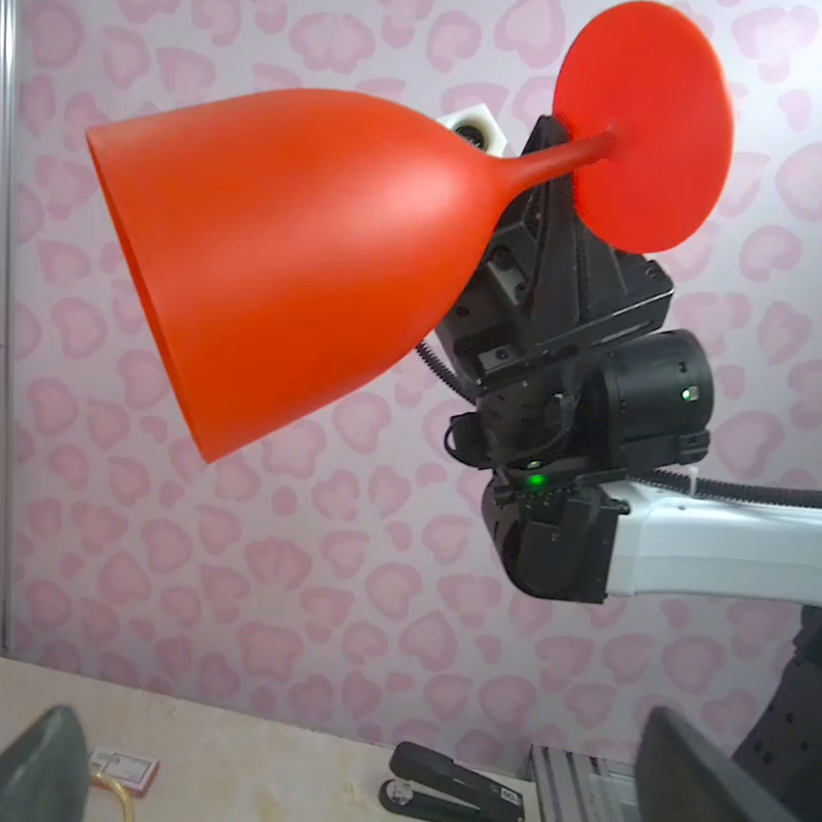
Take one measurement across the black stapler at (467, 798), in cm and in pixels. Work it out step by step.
Real span ≈ 13.7 cm
Endpoints: (396, 775), (523, 817)
Span in the image = √((523 − 396)² + (817 − 775)²) = 134 px
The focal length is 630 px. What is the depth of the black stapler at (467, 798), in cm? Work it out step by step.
Distance = focal length × real span ÷ span in the image = 630 × 13.7 ÷ 134 = 64.4 cm
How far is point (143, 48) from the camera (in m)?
0.709
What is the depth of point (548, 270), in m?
0.260
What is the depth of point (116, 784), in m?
0.649
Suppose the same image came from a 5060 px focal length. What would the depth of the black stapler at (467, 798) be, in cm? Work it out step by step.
Distance = focal length × real span ÷ span in the image = 5060 × 13.7 ÷ 134 = 517.3 cm
